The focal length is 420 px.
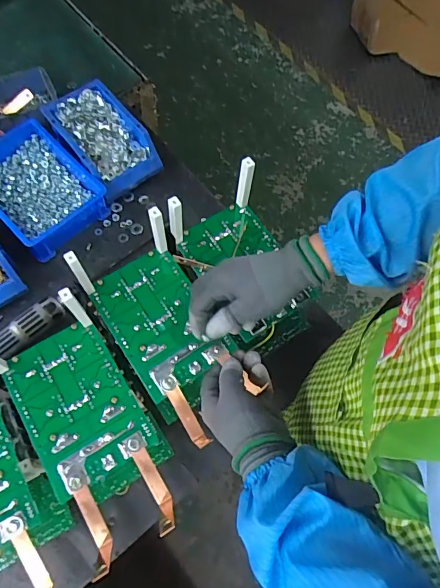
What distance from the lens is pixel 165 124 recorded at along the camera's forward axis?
1.626 m

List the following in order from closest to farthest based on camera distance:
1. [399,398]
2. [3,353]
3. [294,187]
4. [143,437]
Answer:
[399,398], [143,437], [3,353], [294,187]

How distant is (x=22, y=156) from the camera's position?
697mm

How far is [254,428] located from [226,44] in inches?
72.36

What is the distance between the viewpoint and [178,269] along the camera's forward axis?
524mm

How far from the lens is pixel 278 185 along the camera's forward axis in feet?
5.209

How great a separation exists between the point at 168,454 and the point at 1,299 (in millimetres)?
322

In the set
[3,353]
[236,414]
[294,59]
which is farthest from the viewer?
[294,59]

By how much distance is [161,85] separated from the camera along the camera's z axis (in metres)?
1.701

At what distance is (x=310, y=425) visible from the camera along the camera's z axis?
17.97 inches

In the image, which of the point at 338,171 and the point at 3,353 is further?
the point at 338,171

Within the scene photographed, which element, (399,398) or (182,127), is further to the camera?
(182,127)

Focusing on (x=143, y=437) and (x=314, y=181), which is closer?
(x=143, y=437)

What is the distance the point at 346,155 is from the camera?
5.408ft

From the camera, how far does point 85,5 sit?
1823mm

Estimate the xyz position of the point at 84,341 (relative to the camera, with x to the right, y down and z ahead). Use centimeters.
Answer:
(-15.5, 5.4, 48.8)

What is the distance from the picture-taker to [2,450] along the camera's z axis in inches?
17.19

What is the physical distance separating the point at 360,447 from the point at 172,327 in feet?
0.785

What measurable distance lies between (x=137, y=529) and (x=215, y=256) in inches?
13.97

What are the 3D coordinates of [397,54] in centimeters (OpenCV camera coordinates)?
(75.9, -102.4, 181.7)

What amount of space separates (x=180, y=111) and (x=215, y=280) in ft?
4.669

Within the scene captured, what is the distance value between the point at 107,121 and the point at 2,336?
1.233 ft

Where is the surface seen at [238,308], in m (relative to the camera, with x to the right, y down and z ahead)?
(0.019, 0.015, 0.436)
